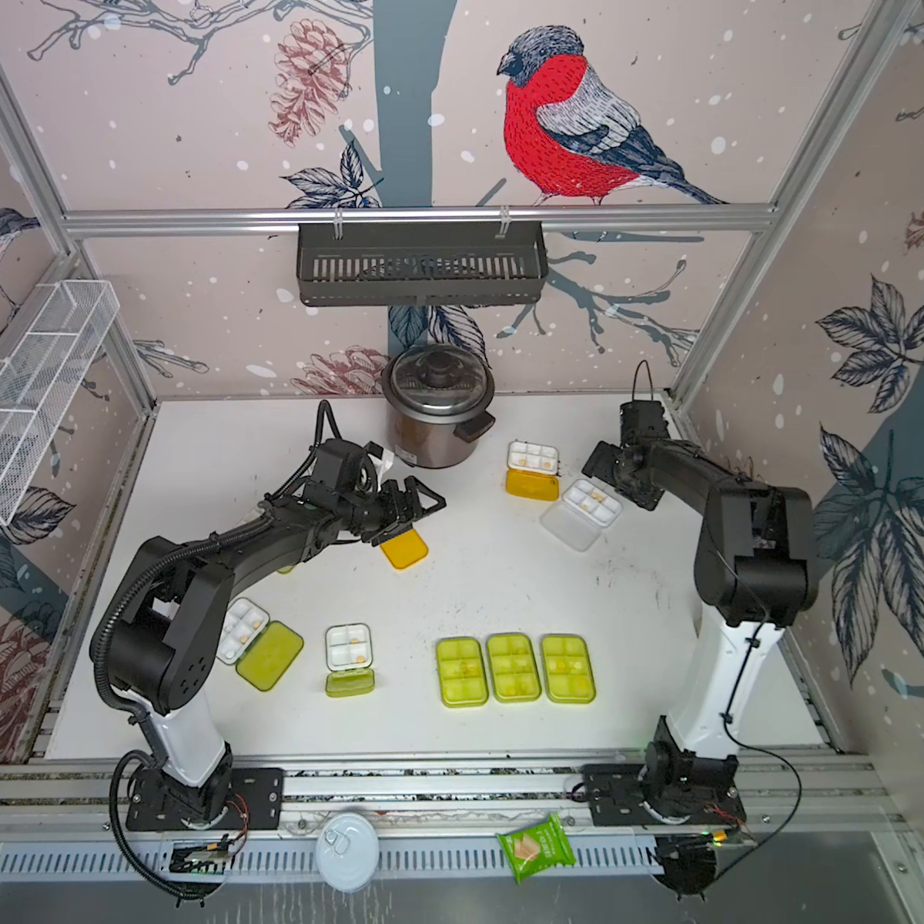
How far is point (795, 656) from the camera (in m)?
0.924
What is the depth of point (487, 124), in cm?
86.6
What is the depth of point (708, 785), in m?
0.654
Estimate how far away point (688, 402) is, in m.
1.256
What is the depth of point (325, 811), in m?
0.741
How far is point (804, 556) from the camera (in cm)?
55.6
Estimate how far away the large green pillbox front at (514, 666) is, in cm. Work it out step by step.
True span ~ 9.9 cm
Edges: (509, 632), (518, 700)
Span in the image = sqrt((518 - 509)**2 + (700 - 632)**2) = 69 px
Focal length ~ 560 px
Depth = focal length * true span / span in the image = 560 * 9.9 / 69 = 80.3 cm
